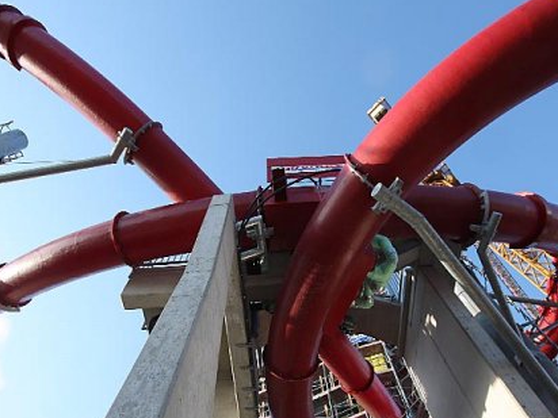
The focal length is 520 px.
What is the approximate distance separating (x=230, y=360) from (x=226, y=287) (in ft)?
7.13

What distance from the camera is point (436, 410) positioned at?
5587mm

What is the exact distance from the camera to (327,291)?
481 centimetres

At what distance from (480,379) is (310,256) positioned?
1853 millimetres

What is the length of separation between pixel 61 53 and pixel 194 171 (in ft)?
6.91

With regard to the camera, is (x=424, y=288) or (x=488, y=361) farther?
(x=424, y=288)

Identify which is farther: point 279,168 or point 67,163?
point 279,168

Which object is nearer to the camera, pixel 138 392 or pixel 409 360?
pixel 138 392

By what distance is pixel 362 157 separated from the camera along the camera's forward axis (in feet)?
14.4

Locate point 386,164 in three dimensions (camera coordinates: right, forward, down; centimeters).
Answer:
(85, 425, -35)

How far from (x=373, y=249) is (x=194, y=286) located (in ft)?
8.99

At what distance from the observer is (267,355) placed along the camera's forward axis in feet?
18.5

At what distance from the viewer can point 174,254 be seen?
5479 mm

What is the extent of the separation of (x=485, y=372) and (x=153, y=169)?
3909 millimetres

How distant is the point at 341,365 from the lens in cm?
760

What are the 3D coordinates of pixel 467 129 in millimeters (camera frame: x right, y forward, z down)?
(1445, 4161, -607)

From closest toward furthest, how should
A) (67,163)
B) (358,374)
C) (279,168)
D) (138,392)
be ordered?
(138,392)
(67,163)
(279,168)
(358,374)

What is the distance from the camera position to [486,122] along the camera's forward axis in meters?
4.20

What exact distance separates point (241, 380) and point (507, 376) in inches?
111

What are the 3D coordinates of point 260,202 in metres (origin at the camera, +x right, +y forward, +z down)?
(-0.19, 5.50, -0.07)

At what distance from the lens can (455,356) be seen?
513cm

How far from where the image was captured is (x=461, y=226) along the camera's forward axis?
18.2 feet

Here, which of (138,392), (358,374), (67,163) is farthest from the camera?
(358,374)
